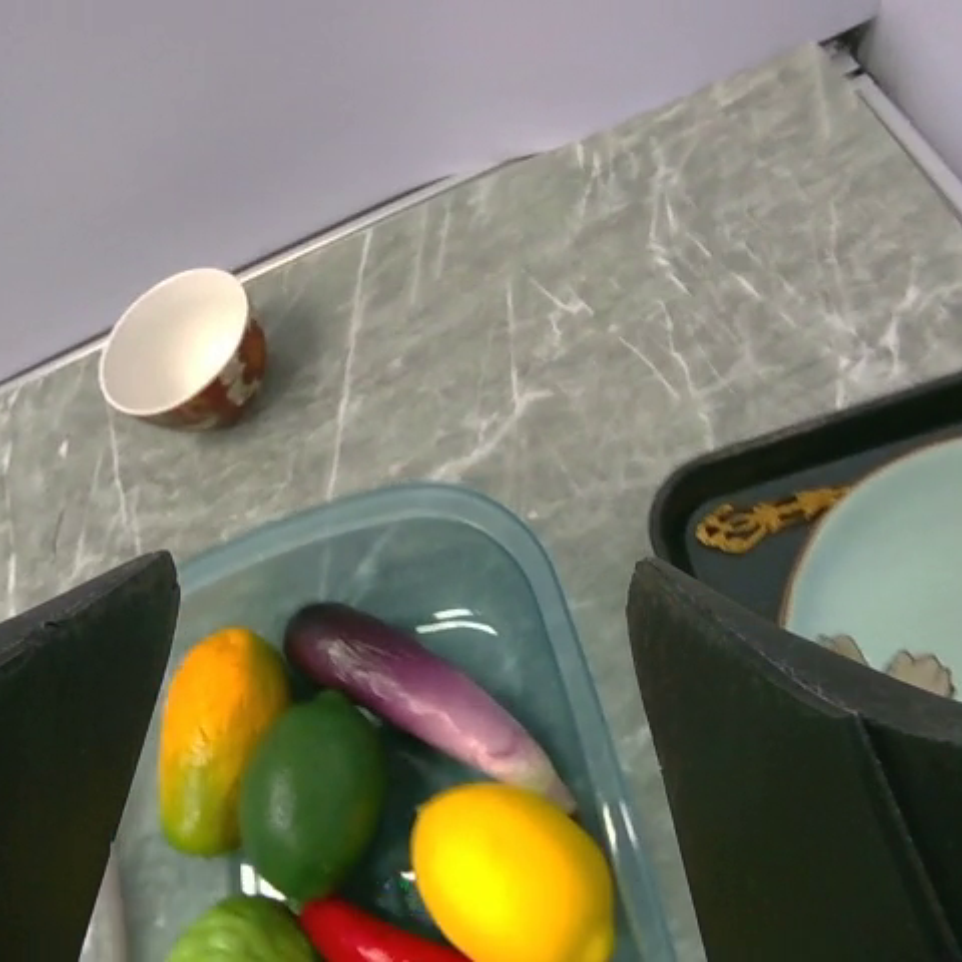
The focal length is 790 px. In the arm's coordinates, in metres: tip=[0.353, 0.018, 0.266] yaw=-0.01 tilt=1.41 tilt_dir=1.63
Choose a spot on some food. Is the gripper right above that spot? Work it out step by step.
Food: at (229, 692)
Going straight down, the gripper lands at: (597, 750)
Error right in the image: about -0.177 m
Error up in the image: about 0.041 m
Image right, in the arm's axes = (cos(yaw), sin(yaw)) = (cos(-0.01), sin(-0.01)) = (1.000, -0.010)
Image up, in the arm's axes = (-sin(yaw), cos(yaw)) = (0.010, 1.000)
Move = error right * image right + error up * image up = -0.177 * (1.000, -0.010) + 0.041 * (0.010, 1.000) = (-0.177, 0.043) m
Target = tip + move = (0.353, 0.018) + (-0.177, 0.043) = (0.176, 0.061) m
Length of the move = sqrt((-0.177)^2 + 0.043^2) = 0.182 m
Lined up (within 0.02 m)? 0.182 >= 0.02, so no
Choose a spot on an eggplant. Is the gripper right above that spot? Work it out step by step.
Eggplant: at (339, 646)
Going straight down, the gripper lands at: (597, 750)
Error right in the image: about -0.127 m
Error up in the image: about 0.063 m
Image right, in the arm's axes = (cos(yaw), sin(yaw)) = (cos(-0.01), sin(-0.01)) = (1.000, -0.010)
Image up, in the arm's axes = (-sin(yaw), cos(yaw)) = (0.010, 1.000)
Move = error right * image right + error up * image up = -0.127 * (1.000, -0.010) + 0.063 * (0.010, 1.000) = (-0.126, 0.064) m
Target = tip + move = (0.353, 0.018) + (-0.126, 0.064) = (0.227, 0.082) m
Length of the move = sqrt((-0.126)^2 + 0.064^2) = 0.141 m
Lined up (within 0.02 m)? 0.141 >= 0.02, so no
